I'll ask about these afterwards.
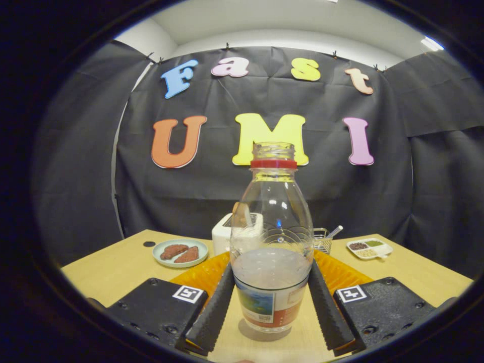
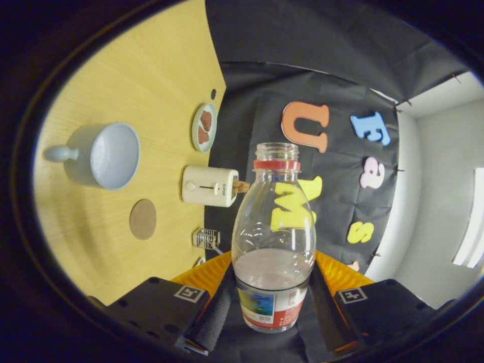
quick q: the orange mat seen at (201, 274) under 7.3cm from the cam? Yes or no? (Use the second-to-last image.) no
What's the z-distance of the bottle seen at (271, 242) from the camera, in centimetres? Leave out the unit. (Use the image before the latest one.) 9.3
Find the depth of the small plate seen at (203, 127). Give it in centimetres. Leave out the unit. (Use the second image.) 65.0
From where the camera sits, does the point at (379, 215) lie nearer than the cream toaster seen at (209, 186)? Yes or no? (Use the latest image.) no
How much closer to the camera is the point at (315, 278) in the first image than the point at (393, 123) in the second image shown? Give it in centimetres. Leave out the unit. 76.3
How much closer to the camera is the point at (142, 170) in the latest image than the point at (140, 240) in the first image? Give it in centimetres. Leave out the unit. 24.8
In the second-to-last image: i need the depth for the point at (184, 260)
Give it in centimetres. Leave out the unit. 44.5
